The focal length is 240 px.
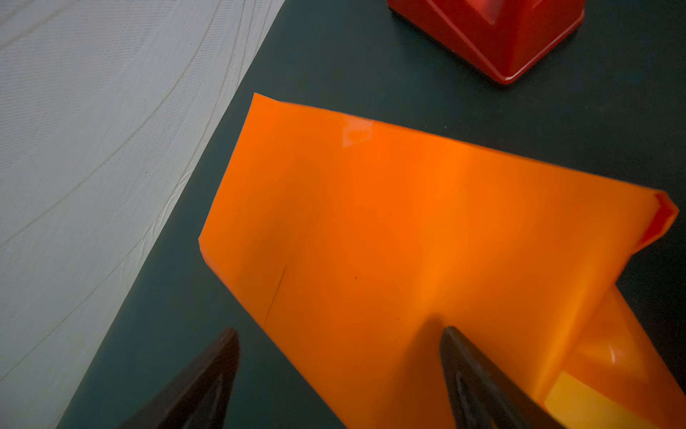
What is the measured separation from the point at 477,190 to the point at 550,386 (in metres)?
0.067

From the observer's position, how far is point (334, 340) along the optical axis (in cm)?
11.6

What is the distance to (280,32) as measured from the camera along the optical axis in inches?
12.58

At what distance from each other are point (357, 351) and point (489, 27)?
19.9 centimetres

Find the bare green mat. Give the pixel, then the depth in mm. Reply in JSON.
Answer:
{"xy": [177, 296], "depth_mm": 291}

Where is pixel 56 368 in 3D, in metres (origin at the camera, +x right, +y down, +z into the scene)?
(-0.387, 0.203, 0.326)

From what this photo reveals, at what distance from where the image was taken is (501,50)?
0.520 feet

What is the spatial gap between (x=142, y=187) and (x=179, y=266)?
0.391 ft

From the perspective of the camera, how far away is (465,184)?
0.101 metres

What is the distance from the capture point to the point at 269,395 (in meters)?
0.205

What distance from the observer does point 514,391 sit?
64 millimetres

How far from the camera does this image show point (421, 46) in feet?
0.702

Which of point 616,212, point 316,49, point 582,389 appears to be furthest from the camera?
point 316,49

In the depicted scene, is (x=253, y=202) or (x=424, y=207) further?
(x=253, y=202)

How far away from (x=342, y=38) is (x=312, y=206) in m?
0.213

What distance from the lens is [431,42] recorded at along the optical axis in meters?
0.210

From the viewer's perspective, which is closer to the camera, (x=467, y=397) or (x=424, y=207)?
(x=467, y=397)

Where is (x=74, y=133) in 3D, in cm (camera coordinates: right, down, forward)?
(-28.9, -7.7, 26.0)
